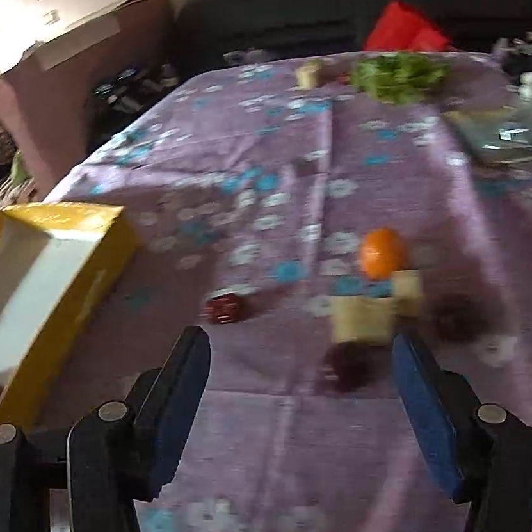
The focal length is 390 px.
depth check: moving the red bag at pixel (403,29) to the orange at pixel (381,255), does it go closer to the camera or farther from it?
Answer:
Closer
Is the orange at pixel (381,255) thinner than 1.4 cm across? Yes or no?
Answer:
No
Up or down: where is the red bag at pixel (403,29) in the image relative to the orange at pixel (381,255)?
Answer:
Up
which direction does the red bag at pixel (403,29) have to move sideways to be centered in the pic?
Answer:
Left
